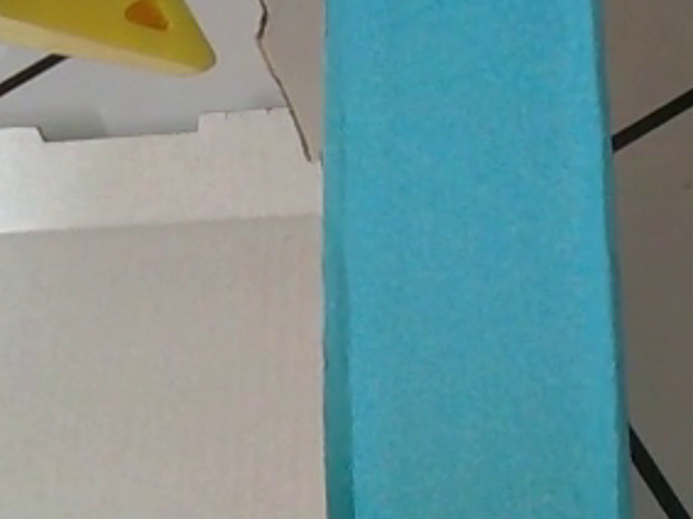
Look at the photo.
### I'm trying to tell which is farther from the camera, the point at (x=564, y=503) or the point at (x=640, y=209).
It's the point at (x=640, y=209).

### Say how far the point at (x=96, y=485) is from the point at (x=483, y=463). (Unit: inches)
roughly 6.7 inches

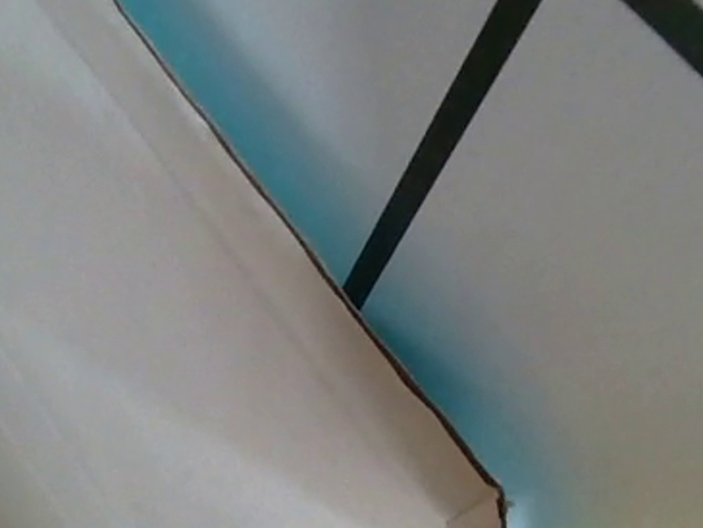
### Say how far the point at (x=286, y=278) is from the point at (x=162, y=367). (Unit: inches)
roughly 2.2 inches

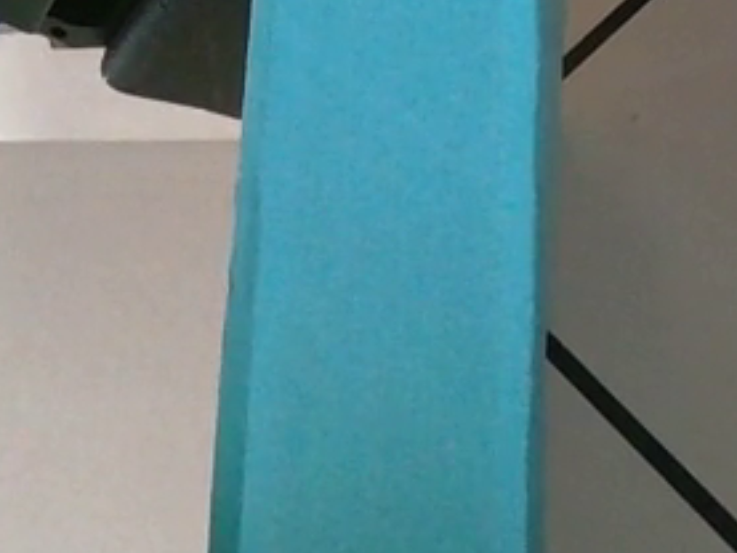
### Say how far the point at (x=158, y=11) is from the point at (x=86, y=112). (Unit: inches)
roughly 3.9 inches

